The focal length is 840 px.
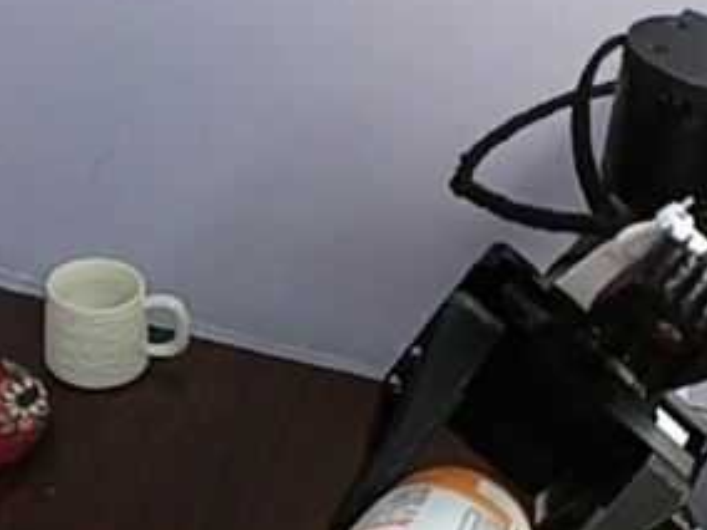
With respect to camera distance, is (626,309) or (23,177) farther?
(23,177)

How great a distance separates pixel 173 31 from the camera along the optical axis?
30.01 inches

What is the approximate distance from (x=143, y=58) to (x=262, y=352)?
31.1cm

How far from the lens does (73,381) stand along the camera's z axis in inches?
28.89

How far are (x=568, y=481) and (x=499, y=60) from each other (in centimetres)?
51.1

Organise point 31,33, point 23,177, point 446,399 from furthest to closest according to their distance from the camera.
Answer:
point 23,177 → point 31,33 → point 446,399

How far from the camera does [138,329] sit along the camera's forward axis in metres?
0.734

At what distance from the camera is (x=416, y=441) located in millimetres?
237

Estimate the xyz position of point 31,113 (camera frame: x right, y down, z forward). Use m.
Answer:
(-0.337, -0.162, 0.830)

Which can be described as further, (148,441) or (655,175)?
(148,441)

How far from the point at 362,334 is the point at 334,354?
0.042 metres

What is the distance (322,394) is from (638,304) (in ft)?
1.980

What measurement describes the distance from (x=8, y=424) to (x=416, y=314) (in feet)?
1.352

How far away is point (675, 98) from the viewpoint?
0.868ft

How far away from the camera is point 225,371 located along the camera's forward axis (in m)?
0.791

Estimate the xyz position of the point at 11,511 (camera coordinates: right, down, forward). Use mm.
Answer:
(-266, 189, 595)

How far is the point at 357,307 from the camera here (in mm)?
858

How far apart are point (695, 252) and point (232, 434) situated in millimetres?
579

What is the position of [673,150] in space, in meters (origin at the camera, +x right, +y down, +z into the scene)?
(0.110, -0.040, 0.274)

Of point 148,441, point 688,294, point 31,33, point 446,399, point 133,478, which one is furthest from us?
point 31,33

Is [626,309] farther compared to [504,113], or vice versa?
[504,113]

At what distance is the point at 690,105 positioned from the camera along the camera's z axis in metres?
0.263

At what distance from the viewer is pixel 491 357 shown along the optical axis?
26.8 cm
